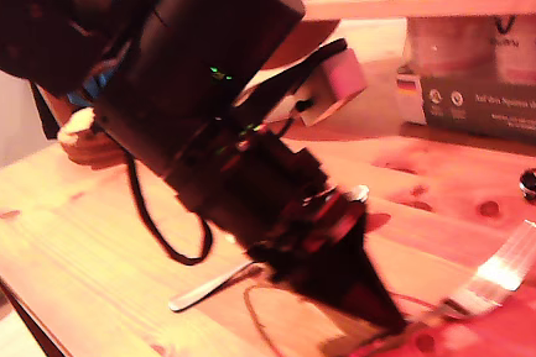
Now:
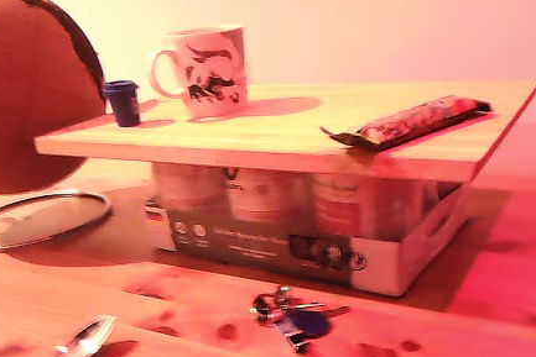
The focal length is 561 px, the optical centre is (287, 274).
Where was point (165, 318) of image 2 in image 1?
[417, 192]
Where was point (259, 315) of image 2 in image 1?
[527, 193]
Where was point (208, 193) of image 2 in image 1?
[472, 53]
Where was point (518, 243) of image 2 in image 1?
out of view
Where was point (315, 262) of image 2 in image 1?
out of view
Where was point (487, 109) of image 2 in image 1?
out of view
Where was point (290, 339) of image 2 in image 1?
out of view
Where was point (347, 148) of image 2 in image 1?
out of view
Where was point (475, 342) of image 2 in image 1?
out of view
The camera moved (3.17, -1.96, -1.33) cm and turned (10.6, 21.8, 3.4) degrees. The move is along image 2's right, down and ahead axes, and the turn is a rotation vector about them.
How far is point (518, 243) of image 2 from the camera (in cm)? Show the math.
In image 1: out of view, so can't triangulate
Depth ≈ 58.3 cm
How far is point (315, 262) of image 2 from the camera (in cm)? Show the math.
In image 1: out of view, so can't triangulate
Depth ≈ 54.1 cm
